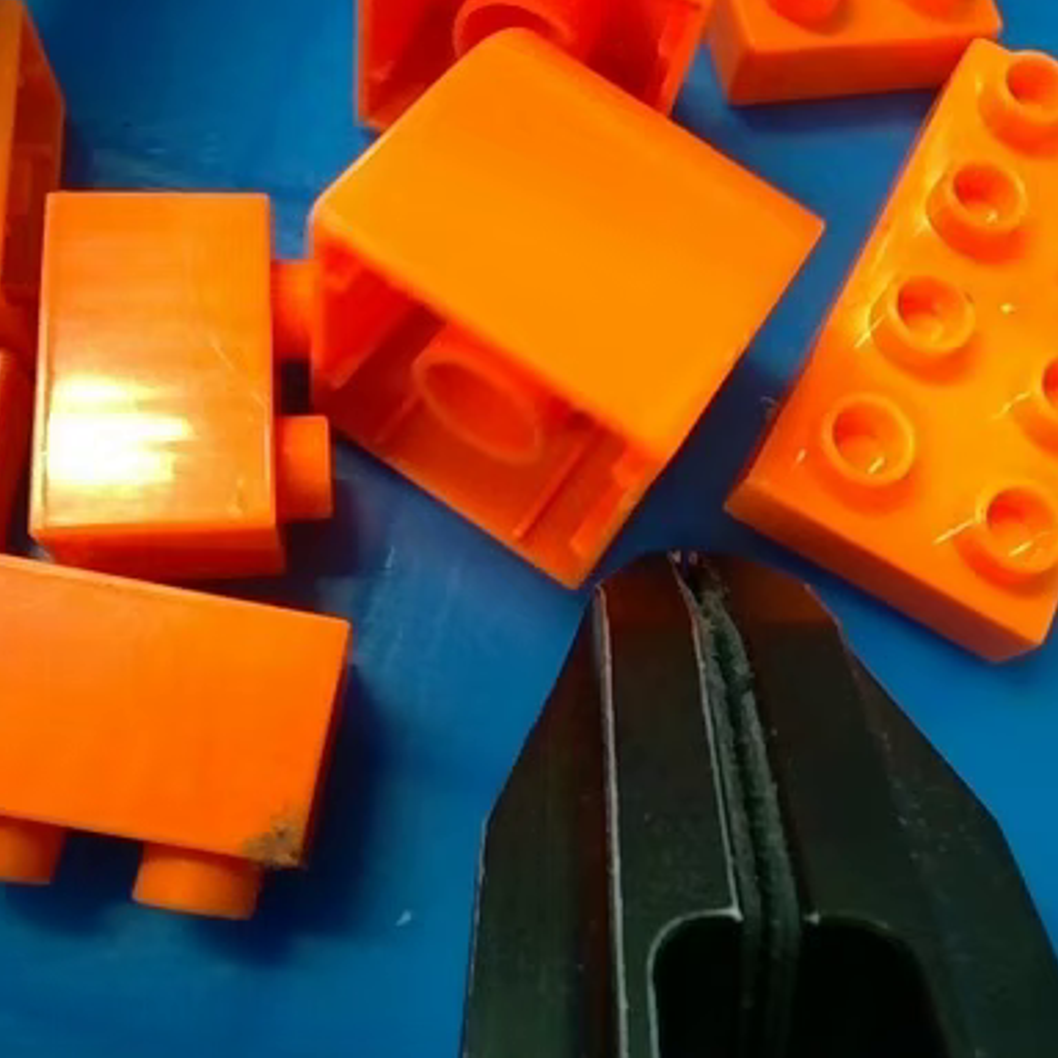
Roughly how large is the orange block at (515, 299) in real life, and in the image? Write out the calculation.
True size ≈ 3.9 cm
Edge pixels: (400, 473), (643, 108)
Apparent size = sqrt((643 - 400)^2 + (473 - 108)^2) = 438 px
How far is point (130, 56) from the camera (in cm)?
11.6
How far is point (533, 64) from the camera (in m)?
0.089
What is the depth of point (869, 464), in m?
0.103
